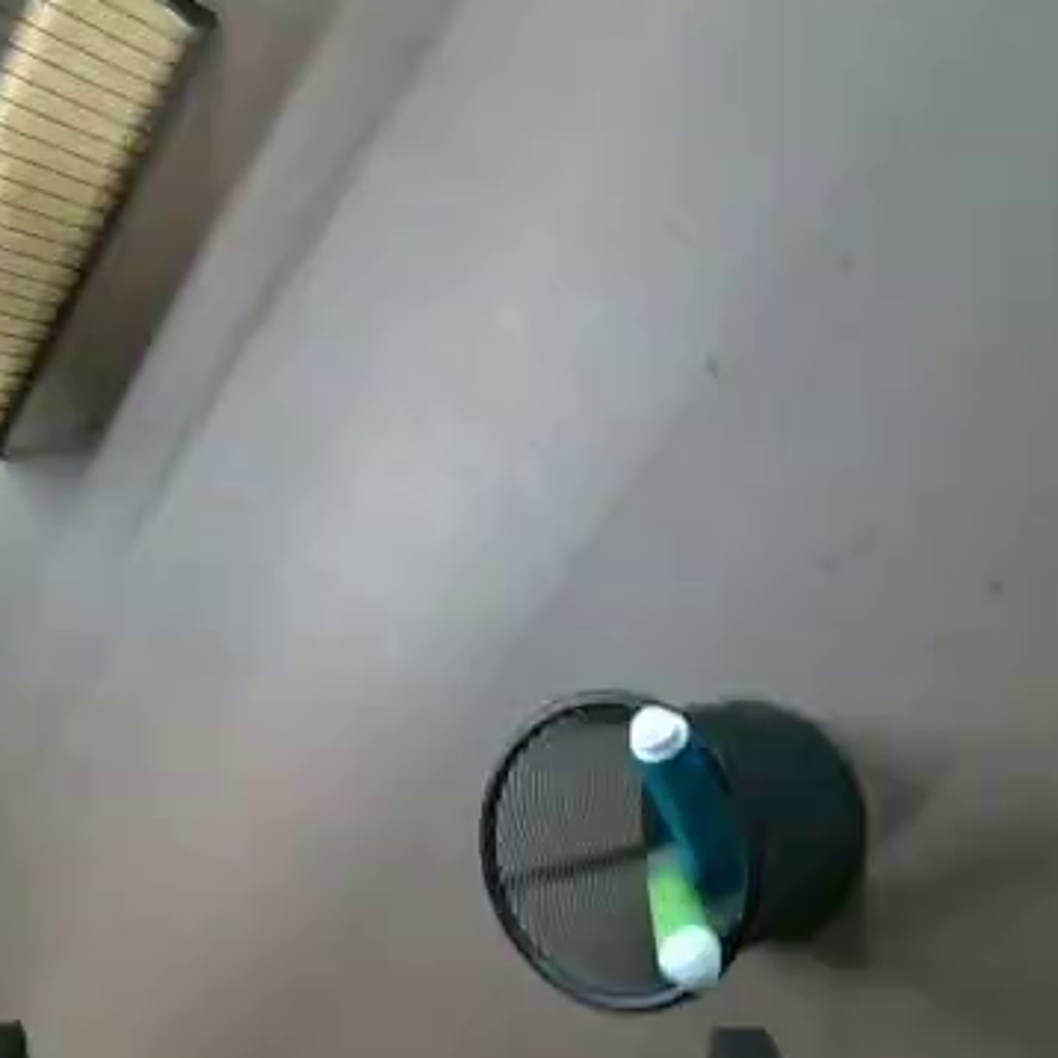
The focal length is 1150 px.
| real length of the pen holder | 5 in |
